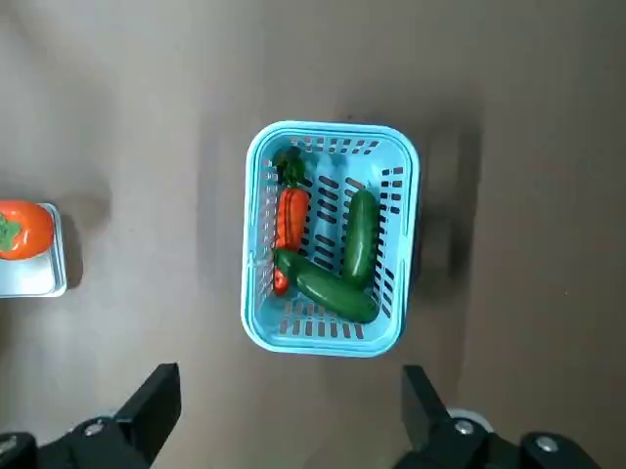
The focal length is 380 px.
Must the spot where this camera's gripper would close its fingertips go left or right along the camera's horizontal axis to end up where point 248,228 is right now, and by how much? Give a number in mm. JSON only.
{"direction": "left", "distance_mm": 67}

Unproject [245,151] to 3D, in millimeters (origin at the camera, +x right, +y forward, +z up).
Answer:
(-106, 582, 130)

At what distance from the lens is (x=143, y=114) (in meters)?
0.58

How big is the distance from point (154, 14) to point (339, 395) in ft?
2.18

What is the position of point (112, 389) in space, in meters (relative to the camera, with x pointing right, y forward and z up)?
(-0.340, 0.635, -0.259)

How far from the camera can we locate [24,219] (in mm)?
510

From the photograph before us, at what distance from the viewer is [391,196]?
502mm

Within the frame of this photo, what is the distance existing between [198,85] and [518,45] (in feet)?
1.58

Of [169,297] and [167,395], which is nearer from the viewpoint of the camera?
[167,395]

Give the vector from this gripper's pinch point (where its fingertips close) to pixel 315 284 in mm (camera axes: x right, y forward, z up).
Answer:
(10, 367, -12)

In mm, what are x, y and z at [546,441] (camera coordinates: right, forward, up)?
(56, 90, -49)

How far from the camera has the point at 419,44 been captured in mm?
558

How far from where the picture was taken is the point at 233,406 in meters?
0.64

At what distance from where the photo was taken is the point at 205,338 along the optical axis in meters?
0.62

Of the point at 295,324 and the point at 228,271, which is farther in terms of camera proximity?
the point at 228,271

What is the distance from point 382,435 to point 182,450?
345 mm

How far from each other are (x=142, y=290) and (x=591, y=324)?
0.73m

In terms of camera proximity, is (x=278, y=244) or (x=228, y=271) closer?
(x=278, y=244)

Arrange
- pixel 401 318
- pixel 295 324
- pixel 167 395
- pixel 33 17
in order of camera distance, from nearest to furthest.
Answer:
pixel 167 395 < pixel 401 318 < pixel 295 324 < pixel 33 17

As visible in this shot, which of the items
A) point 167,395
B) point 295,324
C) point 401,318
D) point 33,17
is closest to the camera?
point 167,395

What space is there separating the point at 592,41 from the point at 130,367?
2.893ft

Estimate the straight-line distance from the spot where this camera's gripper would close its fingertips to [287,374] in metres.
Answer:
0.51

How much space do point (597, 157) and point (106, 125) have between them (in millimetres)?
756

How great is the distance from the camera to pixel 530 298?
1.989 feet

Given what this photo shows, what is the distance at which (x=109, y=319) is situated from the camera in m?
0.62

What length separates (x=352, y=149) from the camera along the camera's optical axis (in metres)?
0.52

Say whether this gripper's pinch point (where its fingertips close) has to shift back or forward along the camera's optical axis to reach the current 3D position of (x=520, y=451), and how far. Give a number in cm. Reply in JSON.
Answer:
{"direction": "back", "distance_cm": 6.2}
